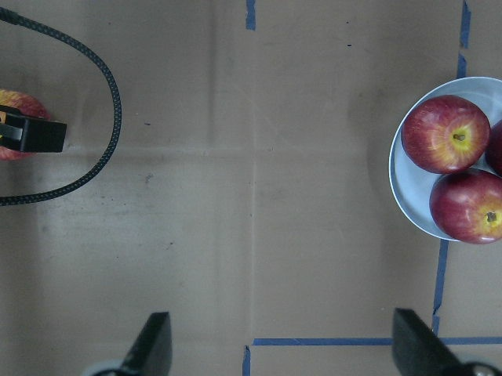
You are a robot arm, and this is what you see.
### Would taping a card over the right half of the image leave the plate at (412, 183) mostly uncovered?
no

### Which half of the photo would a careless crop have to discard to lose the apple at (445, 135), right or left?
right

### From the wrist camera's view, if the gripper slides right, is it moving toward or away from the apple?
toward

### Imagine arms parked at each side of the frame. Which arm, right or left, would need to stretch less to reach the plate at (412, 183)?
right

